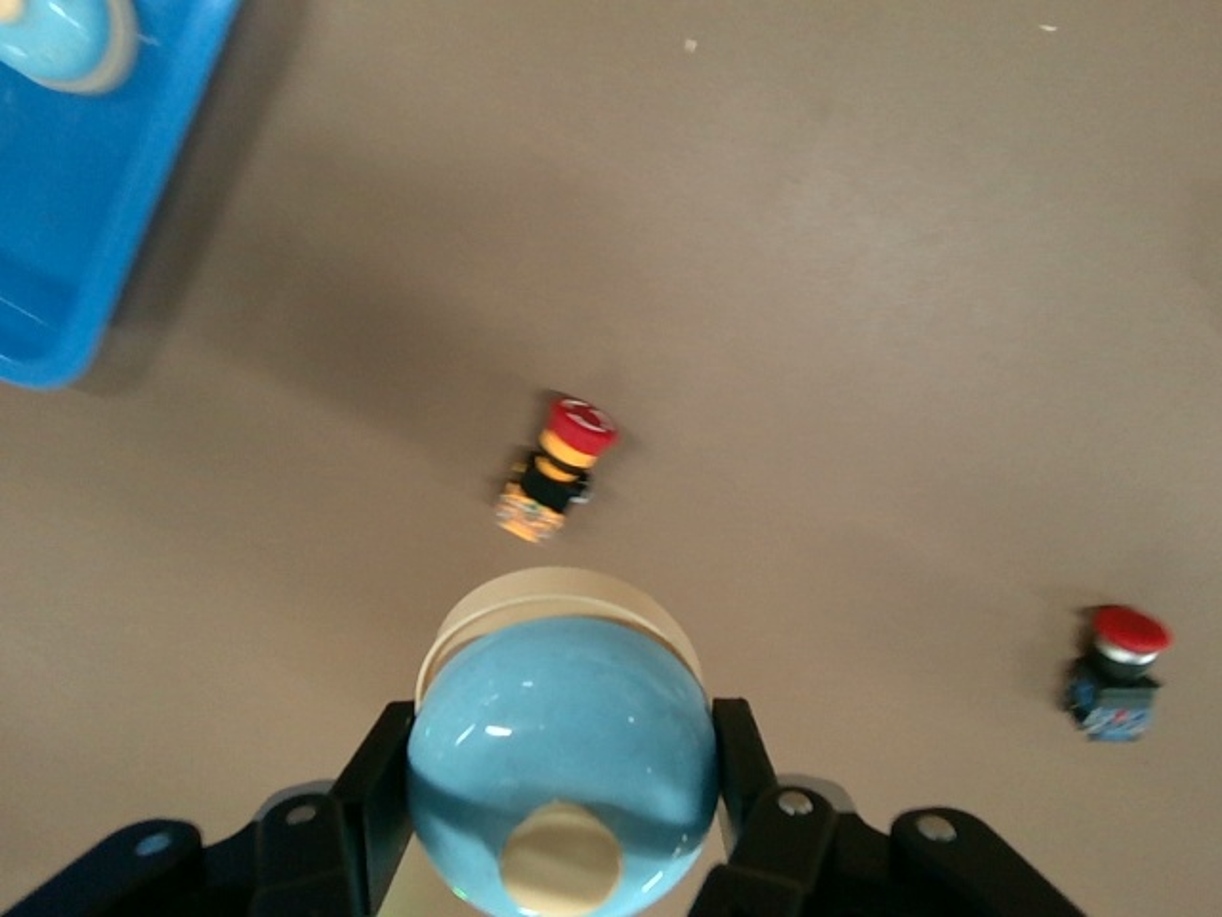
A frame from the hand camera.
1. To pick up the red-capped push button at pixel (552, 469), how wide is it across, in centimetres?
Roughly 4cm.
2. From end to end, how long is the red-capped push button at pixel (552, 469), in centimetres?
It's about 8cm long.
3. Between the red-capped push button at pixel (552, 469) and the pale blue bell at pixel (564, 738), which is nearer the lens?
Going with the pale blue bell.
